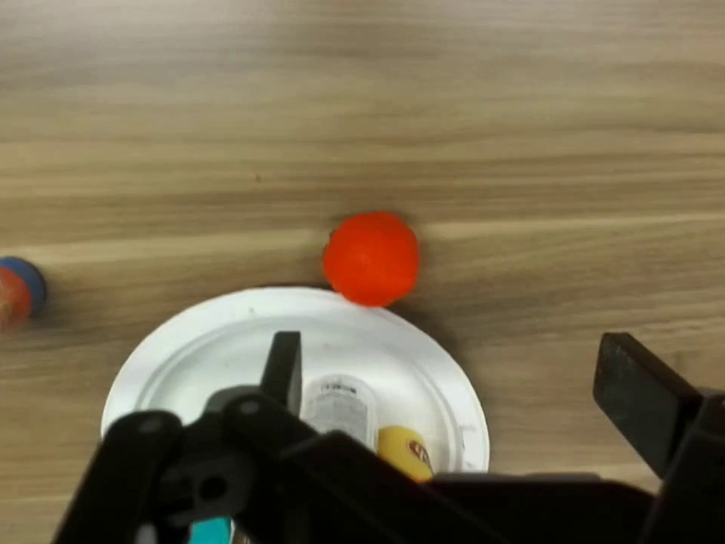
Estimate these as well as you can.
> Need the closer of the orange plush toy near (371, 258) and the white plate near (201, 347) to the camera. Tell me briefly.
The orange plush toy, I think.
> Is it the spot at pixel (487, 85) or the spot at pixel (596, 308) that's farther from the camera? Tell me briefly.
Probably the spot at pixel (596, 308).
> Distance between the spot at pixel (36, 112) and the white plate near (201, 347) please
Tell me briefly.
My estimate is 14.1 cm.
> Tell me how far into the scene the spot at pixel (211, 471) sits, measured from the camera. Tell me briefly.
About 11.0 cm from the camera.
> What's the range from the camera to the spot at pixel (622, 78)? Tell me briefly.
Roughly 26.0 cm from the viewpoint.
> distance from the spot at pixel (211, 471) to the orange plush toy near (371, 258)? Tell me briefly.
My estimate is 14.6 cm.
